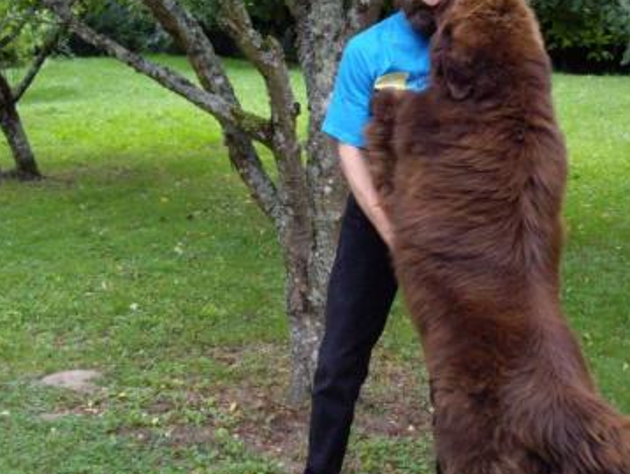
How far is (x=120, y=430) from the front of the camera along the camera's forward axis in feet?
18.2

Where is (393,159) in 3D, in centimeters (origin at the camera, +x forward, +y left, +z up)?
(366, -26, 26)

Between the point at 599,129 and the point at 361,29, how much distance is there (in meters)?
11.7

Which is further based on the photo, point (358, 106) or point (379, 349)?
point (379, 349)

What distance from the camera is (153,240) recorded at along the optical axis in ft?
32.5

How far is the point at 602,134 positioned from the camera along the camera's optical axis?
15825 millimetres

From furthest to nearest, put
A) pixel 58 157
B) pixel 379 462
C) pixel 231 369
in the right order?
1. pixel 58 157
2. pixel 231 369
3. pixel 379 462

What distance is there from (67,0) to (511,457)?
150 inches

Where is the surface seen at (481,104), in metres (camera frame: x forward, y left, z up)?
(3.36, -0.51, 0.41)

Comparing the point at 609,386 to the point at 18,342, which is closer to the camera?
the point at 609,386

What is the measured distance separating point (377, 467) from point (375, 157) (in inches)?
71.8

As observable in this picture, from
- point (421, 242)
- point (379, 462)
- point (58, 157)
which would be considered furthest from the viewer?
point (58, 157)

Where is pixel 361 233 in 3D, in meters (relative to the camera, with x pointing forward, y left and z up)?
(4.02, -0.17, 0.01)

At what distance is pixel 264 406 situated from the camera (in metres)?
5.80

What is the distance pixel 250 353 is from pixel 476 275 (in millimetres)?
3578

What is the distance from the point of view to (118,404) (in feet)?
19.5

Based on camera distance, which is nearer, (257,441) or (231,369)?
(257,441)

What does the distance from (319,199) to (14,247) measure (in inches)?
205

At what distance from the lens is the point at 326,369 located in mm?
4198

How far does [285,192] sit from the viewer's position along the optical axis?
18.5 ft

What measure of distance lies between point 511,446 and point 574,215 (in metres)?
7.46

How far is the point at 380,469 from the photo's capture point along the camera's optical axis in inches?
196

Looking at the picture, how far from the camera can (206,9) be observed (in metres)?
7.08
